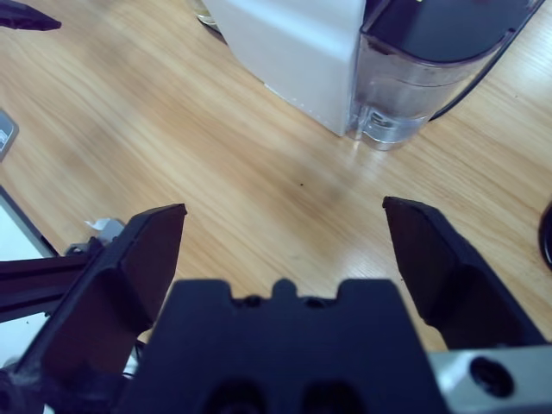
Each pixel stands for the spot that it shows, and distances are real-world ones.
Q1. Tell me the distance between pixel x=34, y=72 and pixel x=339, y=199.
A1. roughly 21.8 in

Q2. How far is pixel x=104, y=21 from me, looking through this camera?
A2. roughly 15.5 in

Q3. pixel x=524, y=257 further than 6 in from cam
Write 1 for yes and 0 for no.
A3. 1

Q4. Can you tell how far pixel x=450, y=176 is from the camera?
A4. roughly 11.4 in

